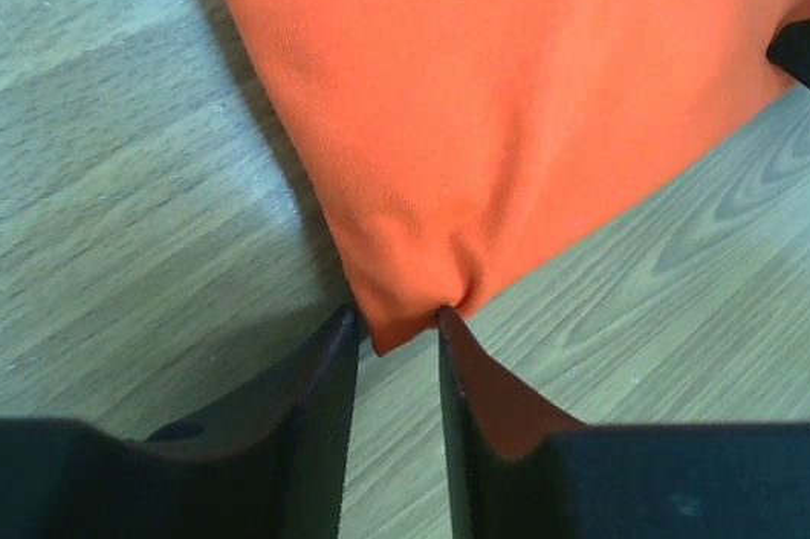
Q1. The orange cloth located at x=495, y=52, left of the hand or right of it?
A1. right

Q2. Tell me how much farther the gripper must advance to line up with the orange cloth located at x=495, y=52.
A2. 40 millimetres

